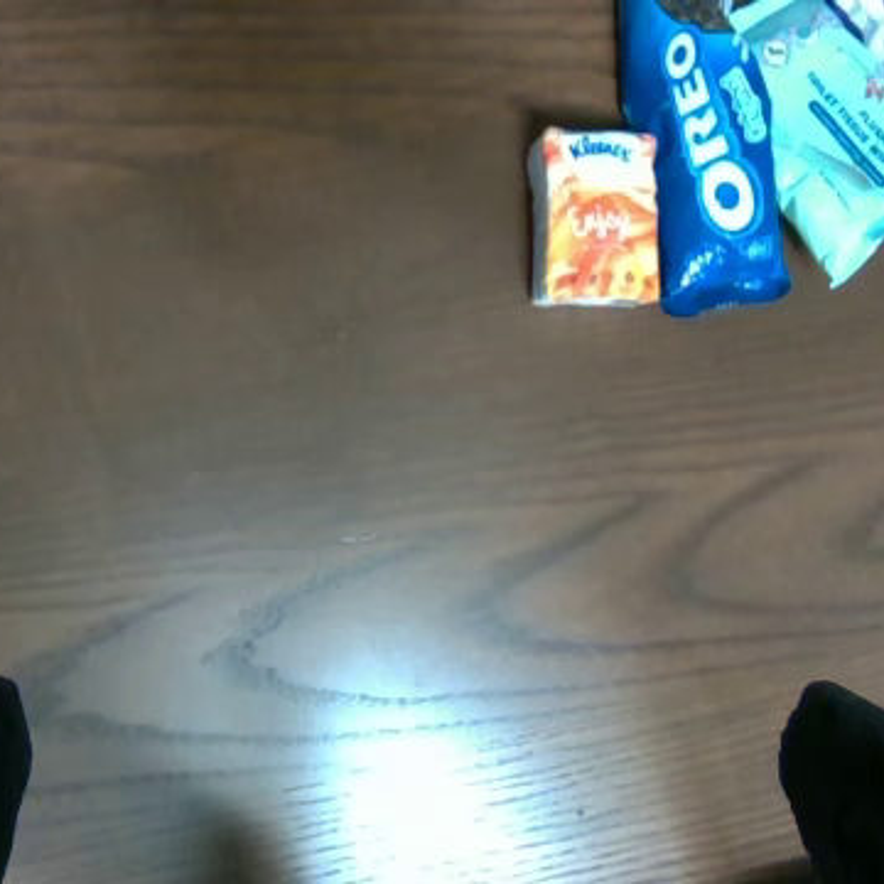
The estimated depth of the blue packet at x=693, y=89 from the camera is 0.339 m.
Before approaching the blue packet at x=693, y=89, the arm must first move 0.125 m to the right and 0.059 m up.
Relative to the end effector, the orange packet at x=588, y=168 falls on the right.
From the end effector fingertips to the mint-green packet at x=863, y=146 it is 0.362 m.
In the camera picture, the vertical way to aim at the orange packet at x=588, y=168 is up.
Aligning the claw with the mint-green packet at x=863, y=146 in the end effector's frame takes 0.202 m to the right and 0.037 m up.
